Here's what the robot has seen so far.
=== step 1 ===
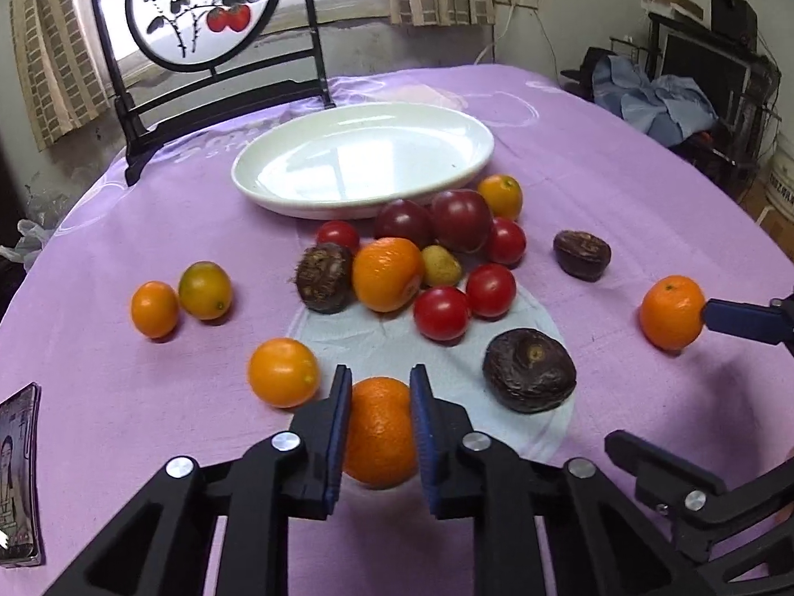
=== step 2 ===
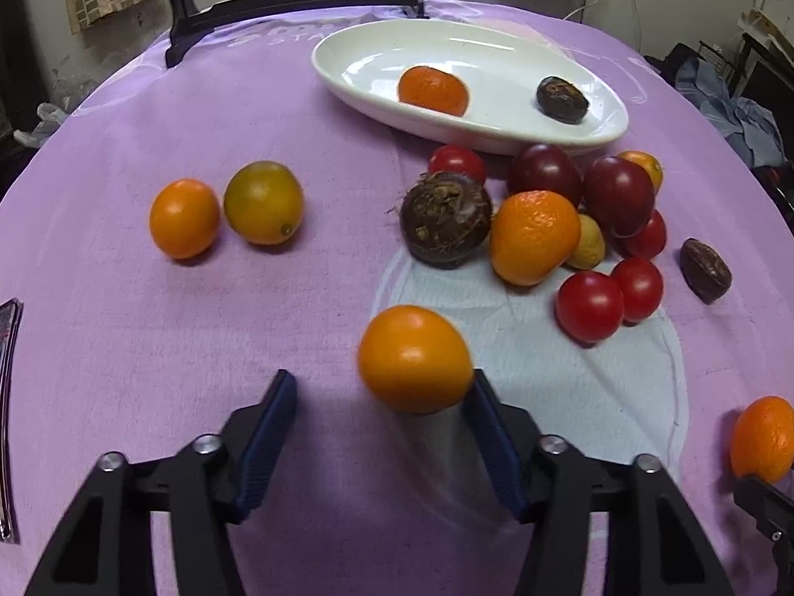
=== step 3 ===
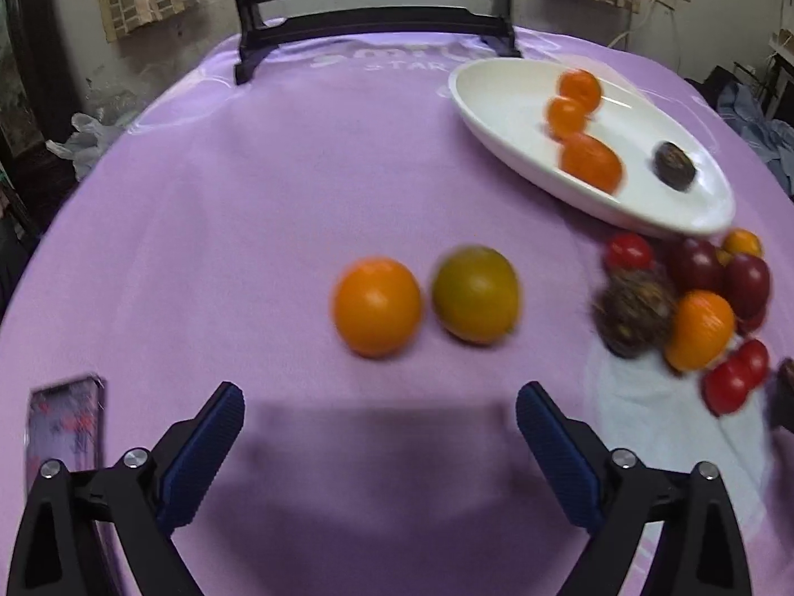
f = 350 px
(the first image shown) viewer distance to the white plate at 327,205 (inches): 9.0
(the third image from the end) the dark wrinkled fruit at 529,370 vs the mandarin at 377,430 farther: dark wrinkled fruit
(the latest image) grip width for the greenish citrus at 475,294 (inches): 1.4
